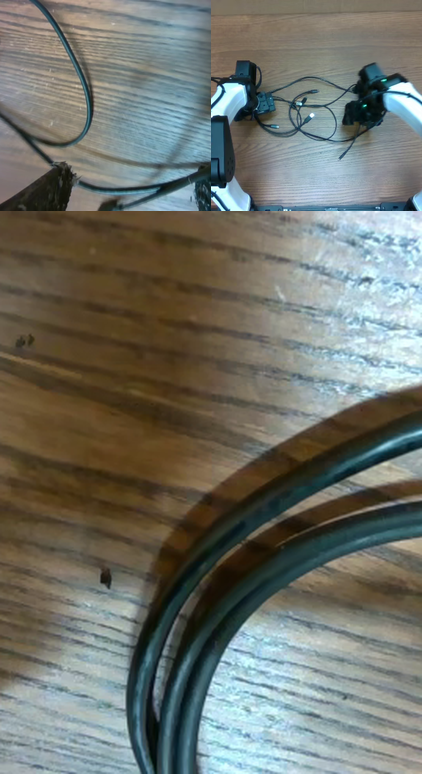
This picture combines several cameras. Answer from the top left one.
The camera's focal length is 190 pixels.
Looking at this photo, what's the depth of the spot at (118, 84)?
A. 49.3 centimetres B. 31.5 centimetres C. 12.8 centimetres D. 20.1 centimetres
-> C
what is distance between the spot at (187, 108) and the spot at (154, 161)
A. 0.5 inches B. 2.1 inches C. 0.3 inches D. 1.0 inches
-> B
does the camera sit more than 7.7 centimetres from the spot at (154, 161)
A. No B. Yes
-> B
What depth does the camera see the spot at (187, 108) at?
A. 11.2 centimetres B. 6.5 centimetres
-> A
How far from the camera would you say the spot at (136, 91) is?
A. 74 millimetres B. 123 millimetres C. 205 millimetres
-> B
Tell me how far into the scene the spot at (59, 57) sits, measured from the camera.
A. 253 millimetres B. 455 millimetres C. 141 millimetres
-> C
